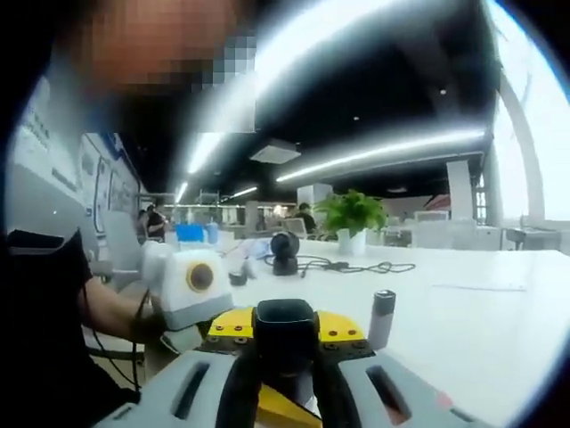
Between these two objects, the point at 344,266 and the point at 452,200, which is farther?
the point at 452,200

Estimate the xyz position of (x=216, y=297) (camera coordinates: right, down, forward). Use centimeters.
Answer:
(-7.4, 7.4, 15.9)

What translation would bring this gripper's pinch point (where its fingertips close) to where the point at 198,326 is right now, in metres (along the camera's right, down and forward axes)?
(-0.099, 0.042, 0.008)

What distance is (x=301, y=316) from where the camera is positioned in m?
0.089

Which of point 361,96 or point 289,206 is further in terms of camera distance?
point 289,206

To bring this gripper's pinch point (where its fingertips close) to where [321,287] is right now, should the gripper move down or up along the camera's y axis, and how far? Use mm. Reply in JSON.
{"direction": "down", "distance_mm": 118}

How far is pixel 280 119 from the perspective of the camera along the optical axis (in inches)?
111.62

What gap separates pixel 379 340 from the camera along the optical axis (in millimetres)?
190

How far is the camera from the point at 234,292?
415 millimetres

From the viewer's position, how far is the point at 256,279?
530 mm

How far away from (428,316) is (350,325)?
286mm

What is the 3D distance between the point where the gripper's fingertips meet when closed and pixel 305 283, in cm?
38.1

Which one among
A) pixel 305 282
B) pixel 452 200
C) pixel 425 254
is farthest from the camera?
pixel 452 200

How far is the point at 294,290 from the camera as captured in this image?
44.6 centimetres

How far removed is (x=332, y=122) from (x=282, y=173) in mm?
2481

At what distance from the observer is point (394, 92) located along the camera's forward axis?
1.903 meters

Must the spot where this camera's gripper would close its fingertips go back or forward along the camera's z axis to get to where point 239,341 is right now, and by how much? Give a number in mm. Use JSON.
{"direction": "back", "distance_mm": 60}

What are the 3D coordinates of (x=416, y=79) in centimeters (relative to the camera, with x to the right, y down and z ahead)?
(157.7, -180.4, 151.7)

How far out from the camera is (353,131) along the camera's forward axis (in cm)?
313.4

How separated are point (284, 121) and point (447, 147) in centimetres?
366.7

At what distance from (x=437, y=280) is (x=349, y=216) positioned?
19.30 inches

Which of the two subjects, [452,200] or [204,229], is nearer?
[204,229]

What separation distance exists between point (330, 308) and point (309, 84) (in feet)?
8.388

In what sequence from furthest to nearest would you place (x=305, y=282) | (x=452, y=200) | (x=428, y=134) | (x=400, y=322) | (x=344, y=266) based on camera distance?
(x=452, y=200) > (x=428, y=134) > (x=344, y=266) > (x=305, y=282) > (x=400, y=322)

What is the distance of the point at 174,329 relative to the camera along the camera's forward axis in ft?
0.386

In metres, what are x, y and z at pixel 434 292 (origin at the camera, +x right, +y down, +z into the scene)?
(0.330, 0.169, 0.328)

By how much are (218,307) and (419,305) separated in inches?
14.05
